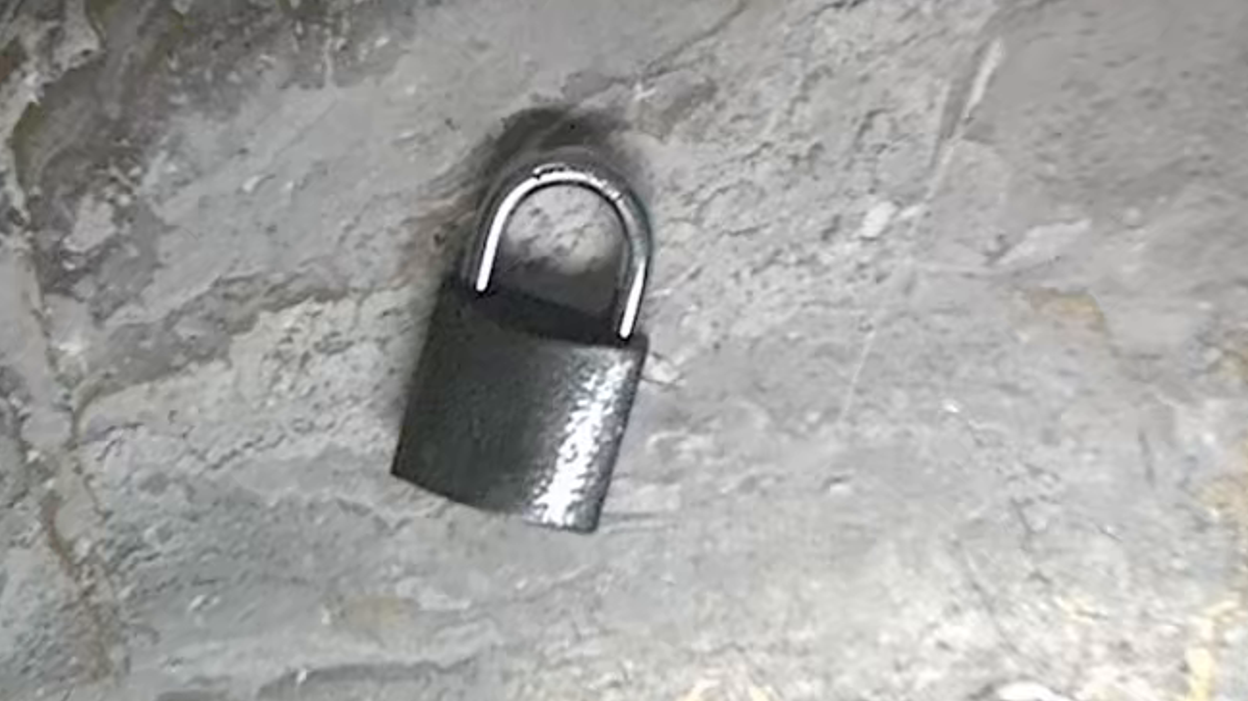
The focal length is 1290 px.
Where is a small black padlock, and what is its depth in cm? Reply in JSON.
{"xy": [524, 388], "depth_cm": 18.7}
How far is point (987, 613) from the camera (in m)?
0.206
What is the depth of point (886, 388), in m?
0.201
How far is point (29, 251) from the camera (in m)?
0.193
